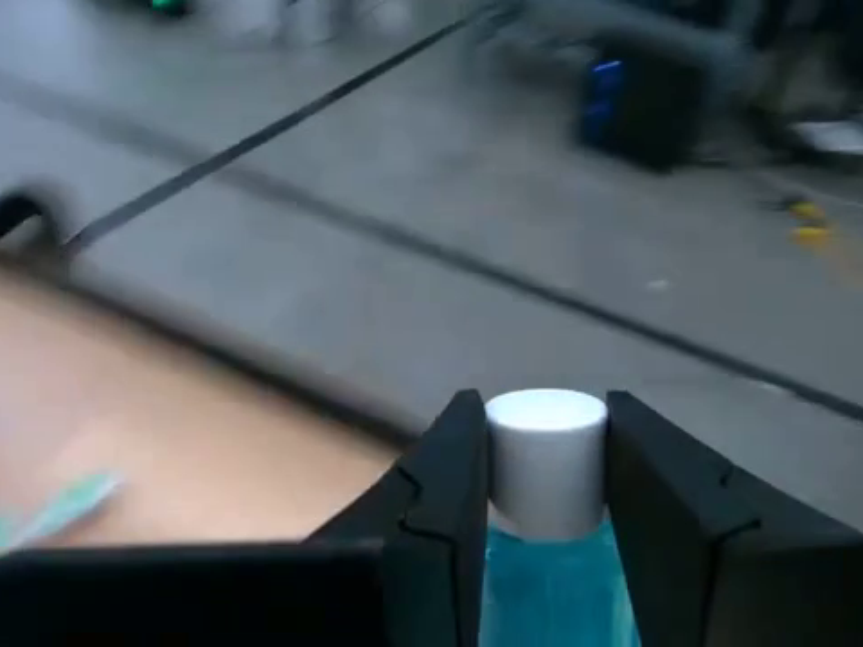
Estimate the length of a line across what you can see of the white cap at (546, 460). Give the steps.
Physical size ≈ 2.6 cm
Endpoints: (546, 389), (546, 540)
Size in the image = 540 − 389 = 151 px
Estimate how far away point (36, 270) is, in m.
0.406
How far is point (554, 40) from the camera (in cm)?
287.2
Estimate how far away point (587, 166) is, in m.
2.536
